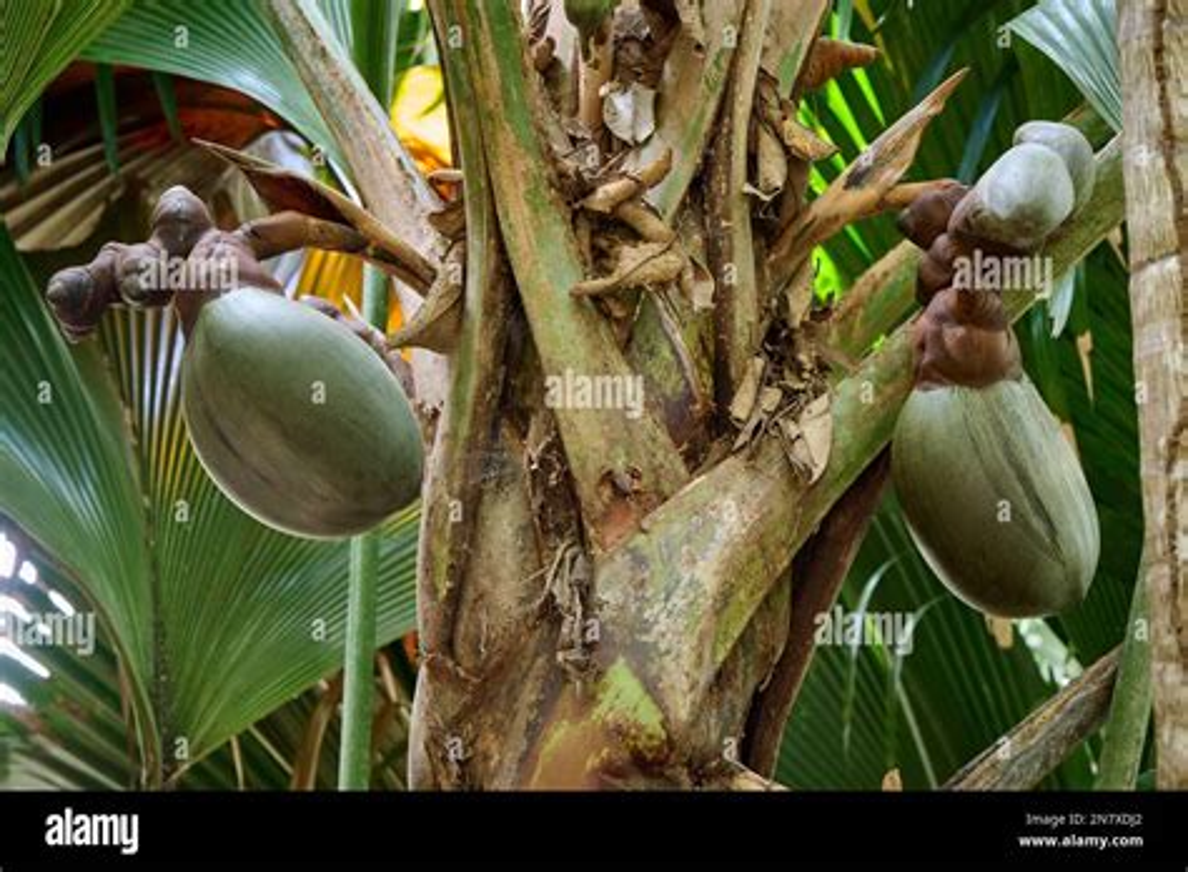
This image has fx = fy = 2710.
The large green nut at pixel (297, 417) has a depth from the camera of 12 feet.
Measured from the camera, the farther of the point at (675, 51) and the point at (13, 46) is the point at (13, 46).
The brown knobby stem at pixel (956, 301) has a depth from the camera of 12 feet.
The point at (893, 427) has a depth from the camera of 13 feet.
